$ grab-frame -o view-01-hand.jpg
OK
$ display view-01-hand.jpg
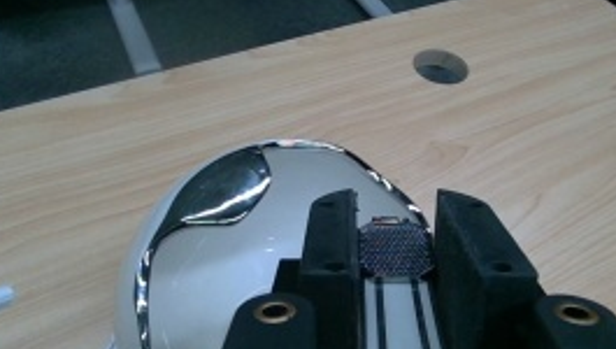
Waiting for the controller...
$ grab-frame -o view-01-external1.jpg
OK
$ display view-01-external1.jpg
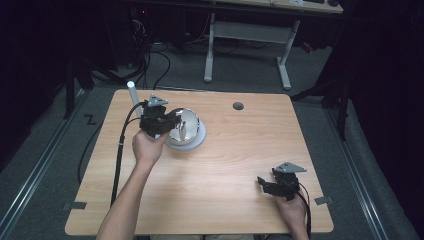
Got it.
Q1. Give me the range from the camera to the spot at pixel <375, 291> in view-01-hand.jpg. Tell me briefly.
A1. Roughly 94 mm from the viewpoint.

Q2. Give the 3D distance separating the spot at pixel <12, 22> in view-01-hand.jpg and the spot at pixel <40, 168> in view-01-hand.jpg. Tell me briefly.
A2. It's about 1470 mm.

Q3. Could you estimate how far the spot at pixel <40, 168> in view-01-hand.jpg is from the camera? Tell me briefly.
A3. Its depth is about 344 mm.

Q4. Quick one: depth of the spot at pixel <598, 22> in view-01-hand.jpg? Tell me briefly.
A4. It's 510 mm away.

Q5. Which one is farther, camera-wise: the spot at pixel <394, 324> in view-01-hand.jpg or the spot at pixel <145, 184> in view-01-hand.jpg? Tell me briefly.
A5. It would be the spot at pixel <145, 184> in view-01-hand.jpg.

